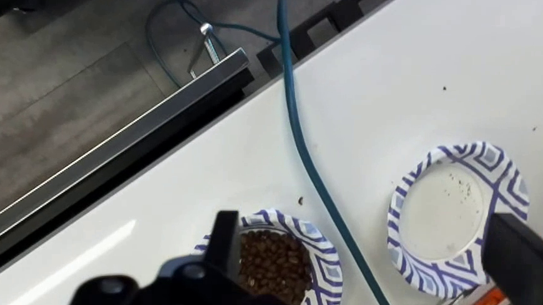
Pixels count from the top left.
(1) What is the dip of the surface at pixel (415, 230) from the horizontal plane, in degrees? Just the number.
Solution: 4
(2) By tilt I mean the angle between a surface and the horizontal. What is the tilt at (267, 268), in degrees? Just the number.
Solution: 5
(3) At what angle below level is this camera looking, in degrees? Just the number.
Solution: 77
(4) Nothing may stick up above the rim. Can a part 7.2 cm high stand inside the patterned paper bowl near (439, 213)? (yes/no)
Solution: no
